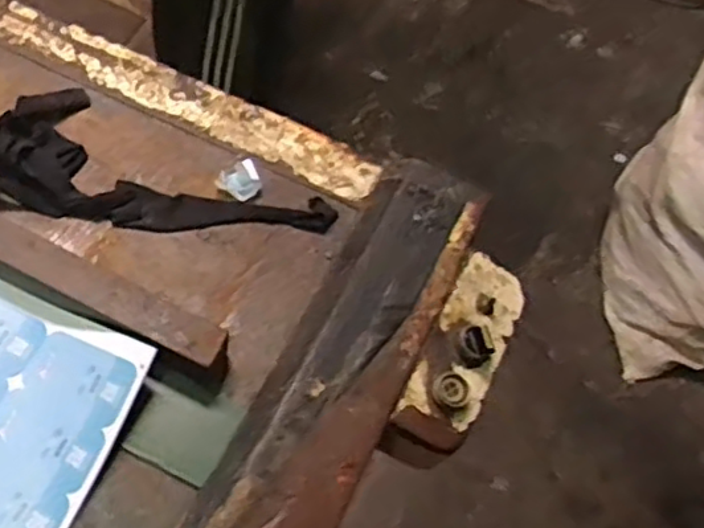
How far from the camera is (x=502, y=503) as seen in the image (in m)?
1.386

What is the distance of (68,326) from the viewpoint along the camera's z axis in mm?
606

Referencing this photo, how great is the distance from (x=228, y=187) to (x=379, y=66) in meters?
1.254

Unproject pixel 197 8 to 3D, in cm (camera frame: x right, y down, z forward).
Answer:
(-25.1, -40.5, 124.8)

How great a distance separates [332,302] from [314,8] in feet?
5.381

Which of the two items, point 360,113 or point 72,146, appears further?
point 360,113

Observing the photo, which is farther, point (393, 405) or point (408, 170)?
point (408, 170)

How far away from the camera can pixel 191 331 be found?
0.595 meters

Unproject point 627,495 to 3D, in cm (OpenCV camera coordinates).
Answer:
(46.0, 40.1, 144.7)

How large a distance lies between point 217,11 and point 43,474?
0.889 metres

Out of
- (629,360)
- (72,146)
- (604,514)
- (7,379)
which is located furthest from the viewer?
(629,360)

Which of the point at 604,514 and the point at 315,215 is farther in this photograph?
the point at 604,514

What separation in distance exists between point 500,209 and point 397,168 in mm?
1037

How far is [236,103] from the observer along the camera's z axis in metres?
0.769

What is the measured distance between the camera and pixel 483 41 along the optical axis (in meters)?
2.080

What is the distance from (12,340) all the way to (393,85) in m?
1.414

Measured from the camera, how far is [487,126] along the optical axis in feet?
5.942

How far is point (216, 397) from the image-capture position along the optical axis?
0.617 metres

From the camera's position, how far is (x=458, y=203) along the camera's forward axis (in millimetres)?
736

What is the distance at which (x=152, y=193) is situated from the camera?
0.691 m

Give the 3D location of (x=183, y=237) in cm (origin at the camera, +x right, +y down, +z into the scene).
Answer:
(-15.3, -2.4, 69.2)

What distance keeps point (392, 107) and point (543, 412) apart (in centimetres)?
78.9

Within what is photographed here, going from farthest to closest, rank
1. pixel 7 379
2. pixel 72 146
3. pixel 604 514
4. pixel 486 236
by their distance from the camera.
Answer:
pixel 486 236 > pixel 604 514 > pixel 72 146 > pixel 7 379
